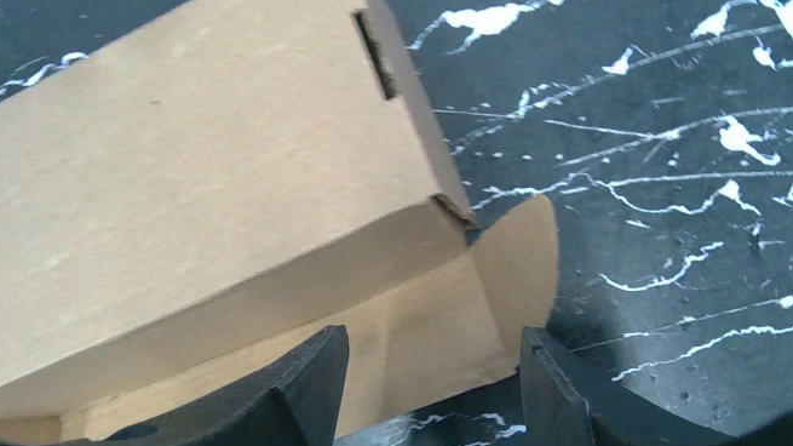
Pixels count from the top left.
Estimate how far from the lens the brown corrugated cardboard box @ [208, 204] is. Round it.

6 in

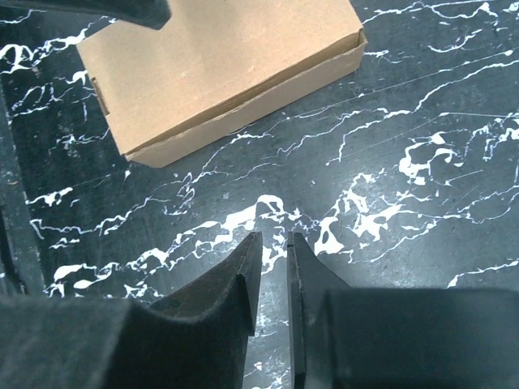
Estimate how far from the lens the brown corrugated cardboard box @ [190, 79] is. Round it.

9 in

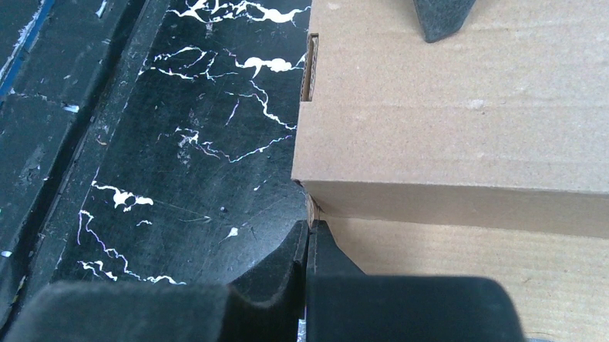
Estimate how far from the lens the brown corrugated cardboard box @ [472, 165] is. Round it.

4 in

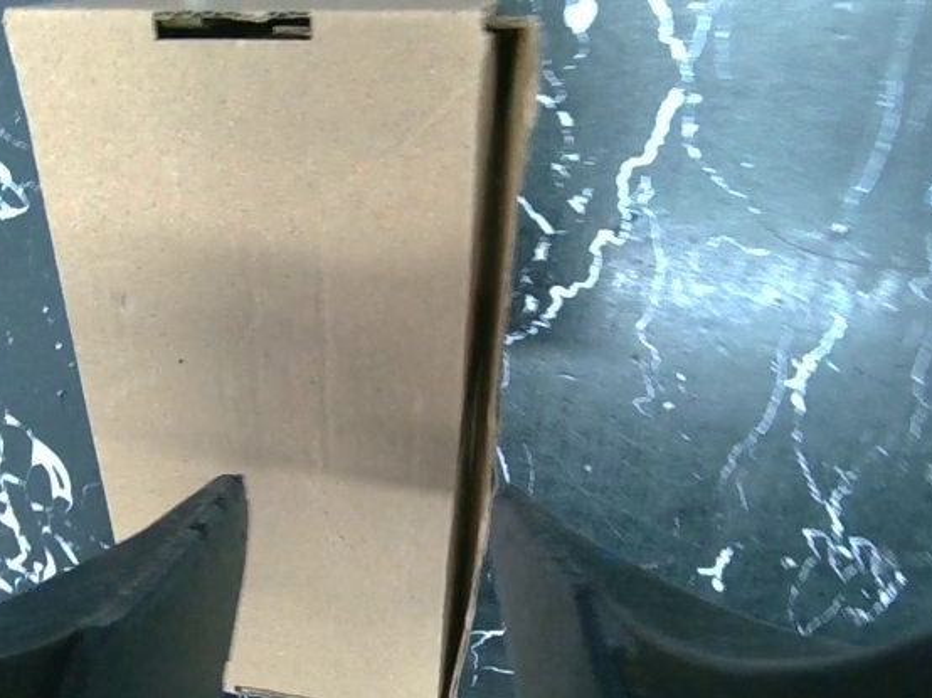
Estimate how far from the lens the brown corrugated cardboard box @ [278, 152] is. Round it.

5 in

